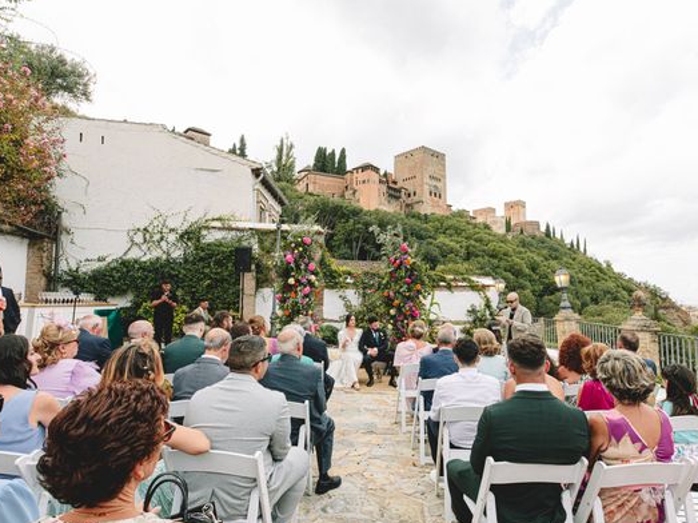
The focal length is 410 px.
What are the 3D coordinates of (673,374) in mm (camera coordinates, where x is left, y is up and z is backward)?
(-2440, -848, -2960)

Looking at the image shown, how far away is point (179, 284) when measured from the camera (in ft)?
38.9

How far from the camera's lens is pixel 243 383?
254 cm

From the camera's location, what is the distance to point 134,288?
12005mm

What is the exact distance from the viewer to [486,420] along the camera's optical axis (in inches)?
86.5

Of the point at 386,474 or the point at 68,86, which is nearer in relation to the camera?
the point at 386,474

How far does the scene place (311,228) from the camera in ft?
34.8

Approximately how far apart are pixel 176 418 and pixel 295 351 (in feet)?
3.61

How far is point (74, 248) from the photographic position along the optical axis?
41.3ft

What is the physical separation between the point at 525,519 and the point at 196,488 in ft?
5.90

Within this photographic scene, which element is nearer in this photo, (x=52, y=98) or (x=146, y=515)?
(x=146, y=515)

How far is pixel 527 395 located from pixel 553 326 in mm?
9955

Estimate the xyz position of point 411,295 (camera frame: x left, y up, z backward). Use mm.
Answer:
(-1448, -785, -9339)

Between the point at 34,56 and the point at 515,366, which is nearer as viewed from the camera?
the point at 515,366

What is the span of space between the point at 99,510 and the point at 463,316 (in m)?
12.9

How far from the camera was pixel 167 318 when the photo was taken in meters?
10.6

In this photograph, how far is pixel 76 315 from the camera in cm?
999

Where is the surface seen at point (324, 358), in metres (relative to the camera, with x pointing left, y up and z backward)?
(0.32, -1.31, -5.55)

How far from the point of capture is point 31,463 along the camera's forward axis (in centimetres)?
194

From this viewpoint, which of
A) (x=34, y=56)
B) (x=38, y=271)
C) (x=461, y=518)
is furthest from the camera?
(x=34, y=56)

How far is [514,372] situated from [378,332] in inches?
249

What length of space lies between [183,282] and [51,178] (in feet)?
15.1

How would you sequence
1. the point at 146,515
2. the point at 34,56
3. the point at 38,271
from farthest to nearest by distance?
the point at 34,56
the point at 38,271
the point at 146,515
